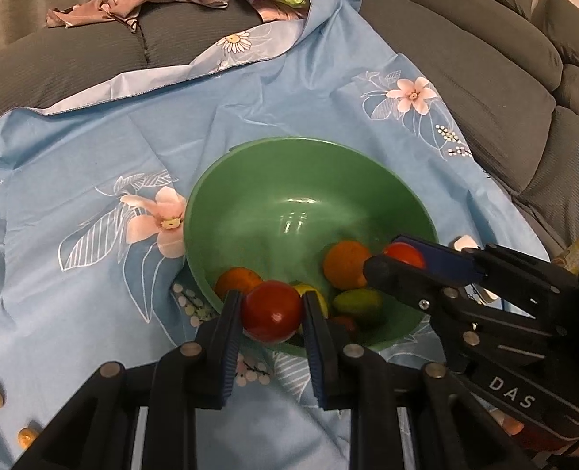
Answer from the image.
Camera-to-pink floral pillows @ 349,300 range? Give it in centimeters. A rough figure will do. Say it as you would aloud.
No pink floral pillows in view
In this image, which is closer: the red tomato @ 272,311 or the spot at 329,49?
The red tomato @ 272,311
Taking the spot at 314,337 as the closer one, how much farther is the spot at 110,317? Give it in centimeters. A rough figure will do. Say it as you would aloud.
Eleven centimetres
